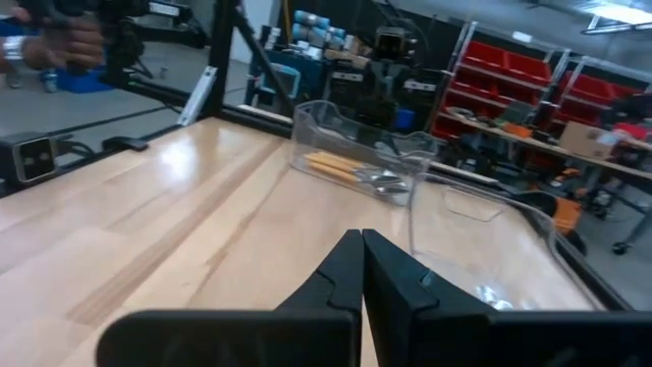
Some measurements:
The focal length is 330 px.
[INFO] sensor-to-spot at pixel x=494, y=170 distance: 2.8 meters.
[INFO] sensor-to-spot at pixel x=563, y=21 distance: 4.0 meters.
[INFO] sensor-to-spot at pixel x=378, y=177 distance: 0.6 meters.
